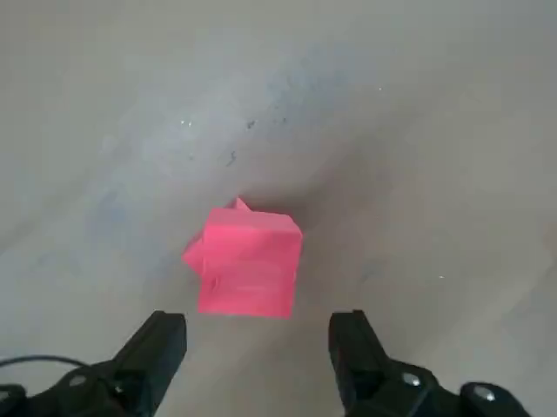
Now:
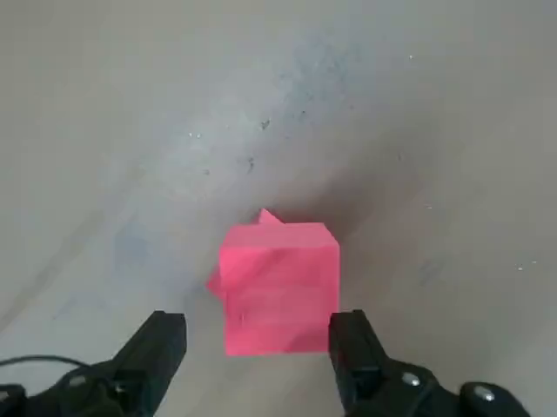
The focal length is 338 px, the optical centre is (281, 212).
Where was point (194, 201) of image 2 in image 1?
[176, 181]
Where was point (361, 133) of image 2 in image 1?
[330, 146]
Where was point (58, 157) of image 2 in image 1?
[54, 120]
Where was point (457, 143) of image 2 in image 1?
[405, 168]
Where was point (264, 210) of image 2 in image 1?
[238, 198]
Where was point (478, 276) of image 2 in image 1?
[406, 281]
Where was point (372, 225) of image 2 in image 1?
[327, 225]
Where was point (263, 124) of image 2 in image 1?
[248, 124]
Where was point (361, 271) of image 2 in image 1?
[312, 263]
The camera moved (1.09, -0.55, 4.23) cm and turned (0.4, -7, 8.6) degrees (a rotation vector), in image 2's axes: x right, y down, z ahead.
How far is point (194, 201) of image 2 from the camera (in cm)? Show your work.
Match in image 1: (176, 181)
Lens distortion: small
Without the rotation = (176, 181) rotated by (-0.4, 7, -8.6) degrees = (217, 197)
Shift in x = 217 - 194 = 23 px
Pixels from centre = 217 - 281 = -64 px
Depth = (focal length * move right - pixels from centre * move ahead) / shift = (338 * 1.09 - (-64) * 4.23) / 23 = (368.42 - (-270.72)) / 23 = 639.14 / 23 = 27.8 cm
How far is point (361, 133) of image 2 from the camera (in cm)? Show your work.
Match in image 1: (330, 146)
Lens distortion: small
Without the rotation = (330, 146) rotated by (-0.4, 7, -8.6) degrees = (362, 137)
Shift in y = 137 - 133 = 4 px, too small to triangulate
Estimated depth ~ 27.8 cm
